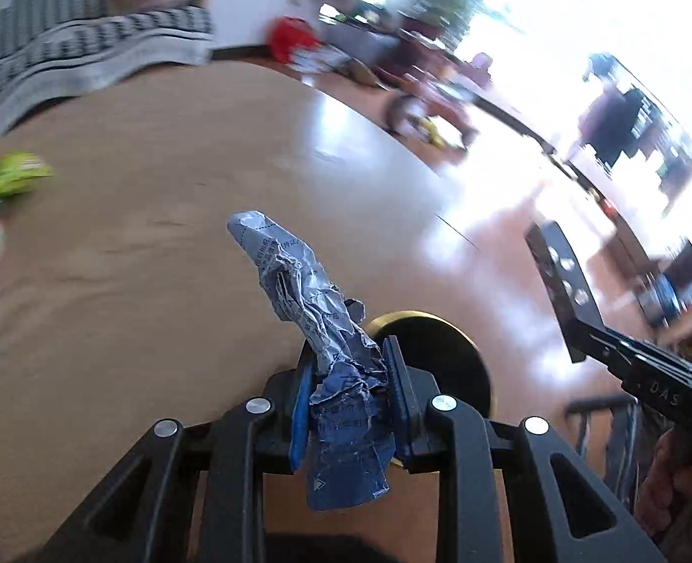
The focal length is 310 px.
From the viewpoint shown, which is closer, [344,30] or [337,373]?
[337,373]

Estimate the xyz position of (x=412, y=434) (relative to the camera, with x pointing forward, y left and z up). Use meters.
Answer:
(0.070, -0.017, -0.039)

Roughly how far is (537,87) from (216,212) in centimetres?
333.7

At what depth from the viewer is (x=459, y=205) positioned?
1225 millimetres

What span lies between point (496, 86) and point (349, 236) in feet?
10.914

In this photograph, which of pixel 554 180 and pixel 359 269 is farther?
pixel 554 180

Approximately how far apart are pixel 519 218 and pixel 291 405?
160.5 cm

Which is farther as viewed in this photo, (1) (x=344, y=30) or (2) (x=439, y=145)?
(1) (x=344, y=30)

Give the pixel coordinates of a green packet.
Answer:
[17,180]

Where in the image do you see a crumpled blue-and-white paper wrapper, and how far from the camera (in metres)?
[319,317], 0.110 metres

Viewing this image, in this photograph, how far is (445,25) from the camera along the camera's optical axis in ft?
5.355

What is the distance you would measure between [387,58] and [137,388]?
2659 millimetres

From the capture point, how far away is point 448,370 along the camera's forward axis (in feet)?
1.664

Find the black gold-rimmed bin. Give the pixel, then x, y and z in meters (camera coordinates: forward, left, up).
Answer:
(441,352), at (0.513, -0.168, -0.126)

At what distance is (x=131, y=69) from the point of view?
24.54 inches

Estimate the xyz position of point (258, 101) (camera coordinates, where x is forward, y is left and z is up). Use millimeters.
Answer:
(378, 128, 261)

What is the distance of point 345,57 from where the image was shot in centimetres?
196.0

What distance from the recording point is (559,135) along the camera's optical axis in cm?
210.5

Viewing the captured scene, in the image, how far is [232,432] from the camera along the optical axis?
0.066 meters

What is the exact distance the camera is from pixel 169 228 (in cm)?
21.7
